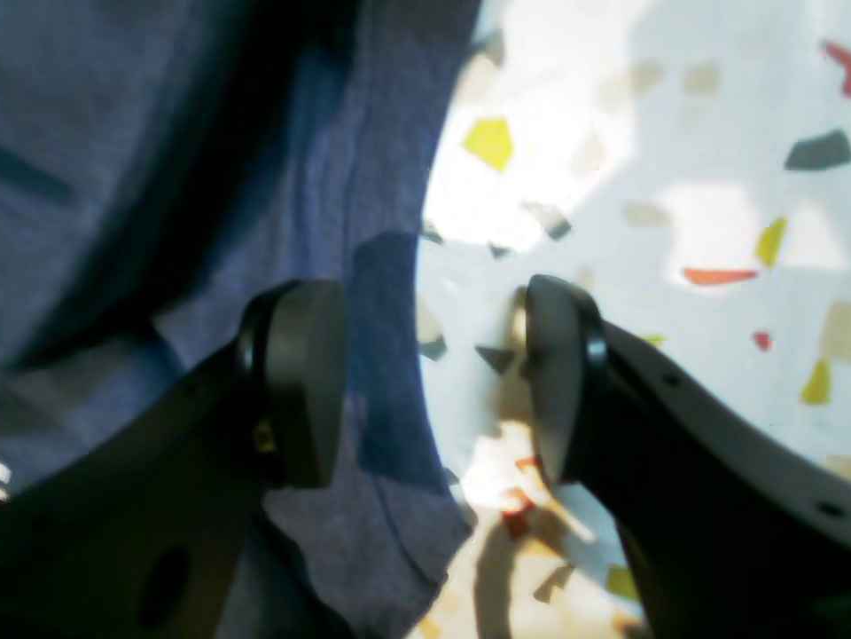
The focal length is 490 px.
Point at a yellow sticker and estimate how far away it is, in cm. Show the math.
Location: (489, 138)
Endpoints: (471, 129), (512, 151)
Apparent size = √((512 − 471)² + (151 − 129)²) = 47 px
Real size ≈ 1.1 cm
Distance from the camera = focal length × real size ÷ apparent size = 490 × 1.1 ÷ 47 = 11.5 cm
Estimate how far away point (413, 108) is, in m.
0.113
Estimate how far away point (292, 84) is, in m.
0.117
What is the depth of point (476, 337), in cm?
11.9
